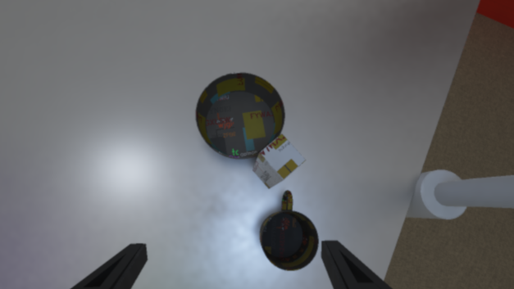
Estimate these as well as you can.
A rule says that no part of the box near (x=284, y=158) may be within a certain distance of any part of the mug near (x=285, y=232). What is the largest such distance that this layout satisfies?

Approx. 0.8 in

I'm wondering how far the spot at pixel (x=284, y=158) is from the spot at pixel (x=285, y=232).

Approx. 7.9 in

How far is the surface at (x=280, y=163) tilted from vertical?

Approx. 90°

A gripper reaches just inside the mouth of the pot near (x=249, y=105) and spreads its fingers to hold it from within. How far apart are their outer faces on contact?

Approx. 6.0 in

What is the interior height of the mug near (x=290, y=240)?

Approx. 3.4 in

